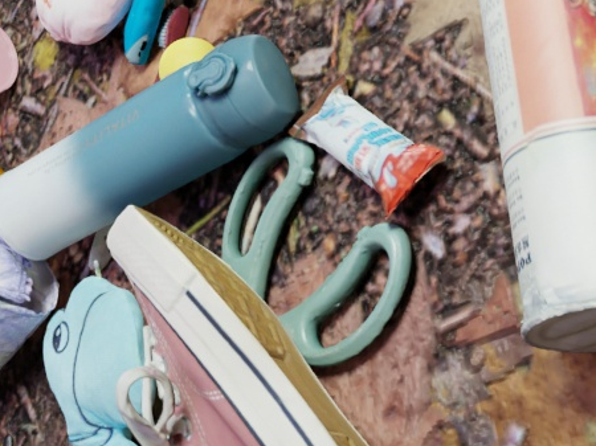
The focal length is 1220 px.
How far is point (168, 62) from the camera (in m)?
0.804
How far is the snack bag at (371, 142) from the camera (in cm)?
64.3
